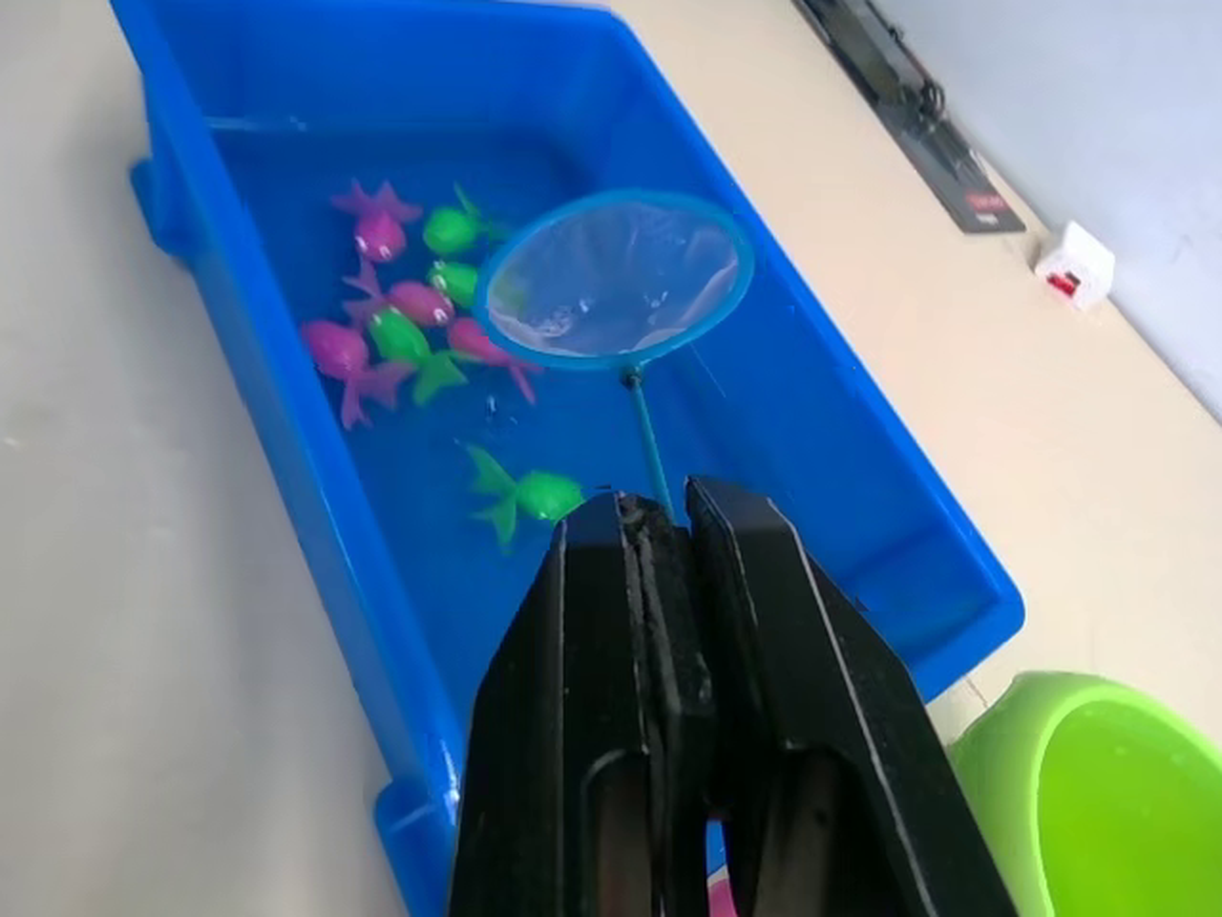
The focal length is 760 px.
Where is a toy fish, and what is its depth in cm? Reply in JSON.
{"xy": [382, 333], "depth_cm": 25.1}
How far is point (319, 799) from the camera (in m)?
0.20
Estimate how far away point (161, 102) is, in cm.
19.9
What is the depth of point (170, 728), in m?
0.20
